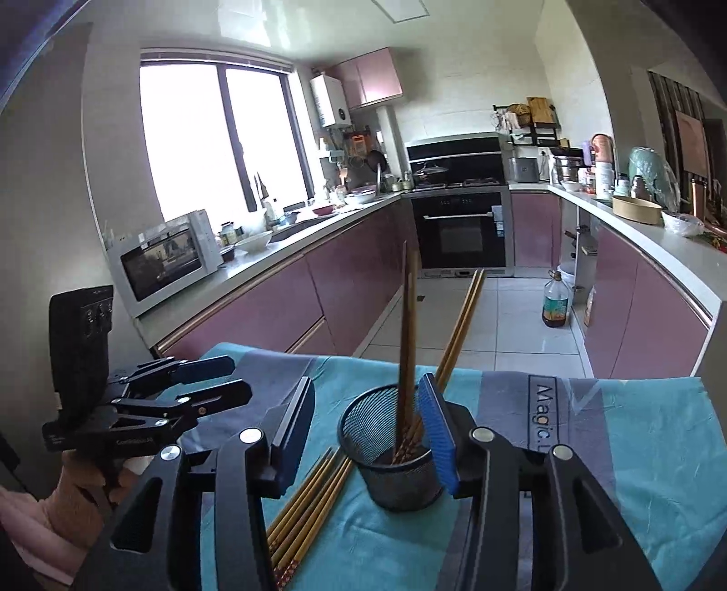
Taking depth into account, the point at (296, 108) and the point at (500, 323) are 2.33 metres apart.
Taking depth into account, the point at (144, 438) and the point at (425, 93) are 2.93 metres apart.
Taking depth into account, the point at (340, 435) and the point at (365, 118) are 2.93 metres apart.
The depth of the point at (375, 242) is 1.82 metres.
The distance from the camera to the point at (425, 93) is 1.97 metres.
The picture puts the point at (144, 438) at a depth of 0.10 metres.
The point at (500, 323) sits 1.62 metres from the camera.
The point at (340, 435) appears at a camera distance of 0.20 metres.
